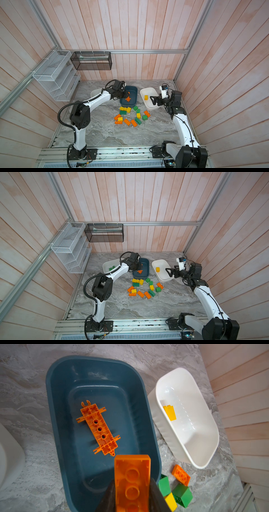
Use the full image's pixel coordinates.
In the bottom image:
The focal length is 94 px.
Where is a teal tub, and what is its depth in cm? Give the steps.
Location: (61, 402)
Edges: (54, 439), (152, 420)
Apparent size = sqrt((152 - 54)**2 + (439 - 420)**2) = 100 px
Real size ~ 16.4 cm
Depth = focal length * real size / apparent size = 94 * 16.4 / 100 = 15.4 cm
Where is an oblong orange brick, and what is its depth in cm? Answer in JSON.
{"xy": [131, 467], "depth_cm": 8.2}
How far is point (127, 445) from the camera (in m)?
0.232
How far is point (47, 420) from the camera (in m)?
0.179
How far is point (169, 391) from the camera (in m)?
0.315
